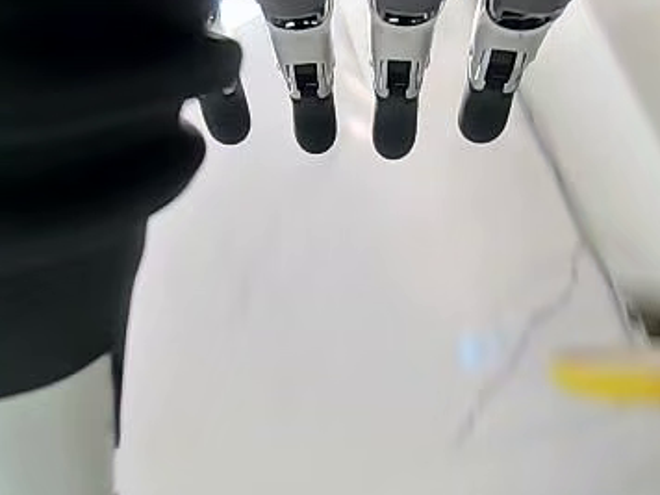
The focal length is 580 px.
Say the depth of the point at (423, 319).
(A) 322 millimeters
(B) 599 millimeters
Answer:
B
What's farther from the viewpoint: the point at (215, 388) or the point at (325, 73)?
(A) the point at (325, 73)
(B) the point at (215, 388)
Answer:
B
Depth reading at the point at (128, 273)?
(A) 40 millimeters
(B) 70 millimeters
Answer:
B
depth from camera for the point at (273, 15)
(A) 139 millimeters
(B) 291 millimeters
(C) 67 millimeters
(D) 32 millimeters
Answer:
A
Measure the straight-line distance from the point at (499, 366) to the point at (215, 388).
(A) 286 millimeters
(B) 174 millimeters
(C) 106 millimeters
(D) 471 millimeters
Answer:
A
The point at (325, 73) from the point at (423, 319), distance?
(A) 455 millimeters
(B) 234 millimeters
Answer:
A
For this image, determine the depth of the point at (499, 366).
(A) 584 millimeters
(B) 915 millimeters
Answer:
A
